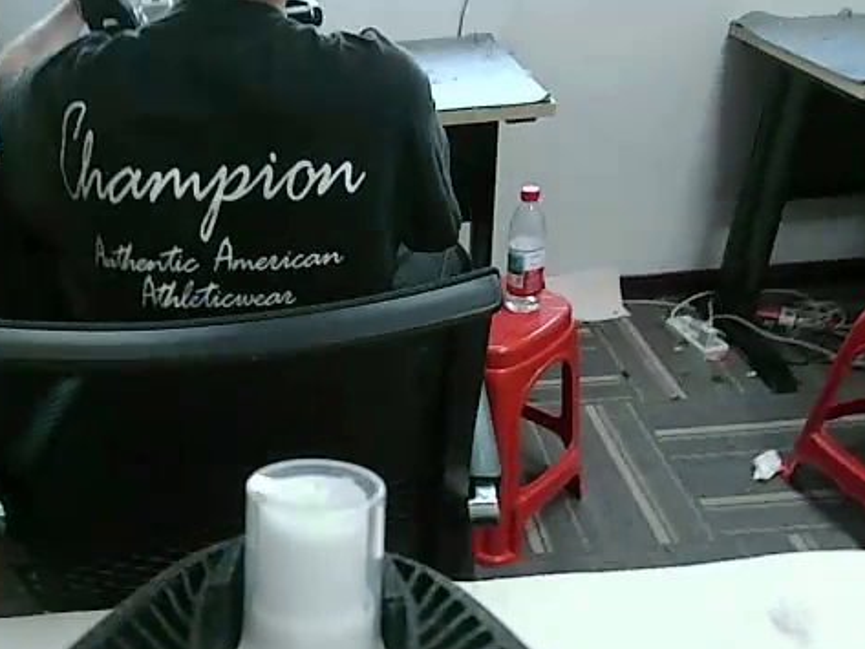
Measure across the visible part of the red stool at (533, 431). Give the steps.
True size ~ 43.0 cm
Edge pixels: (527, 519), (543, 295)
Size in pixels = sqrt((543 - 527)**2 + (519 - 295)**2) = 225 px
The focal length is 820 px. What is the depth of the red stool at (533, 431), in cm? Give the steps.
Depth = focal length * true size / size in pixels = 820 * 43.0 / 225 = 156.7 cm
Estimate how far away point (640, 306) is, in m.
2.33
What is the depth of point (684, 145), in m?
2.21
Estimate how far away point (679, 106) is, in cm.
215.2
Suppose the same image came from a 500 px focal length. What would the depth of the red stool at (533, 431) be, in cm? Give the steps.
Depth = focal length * true size / size in pixels = 500 * 43.0 / 225 = 95.6 cm
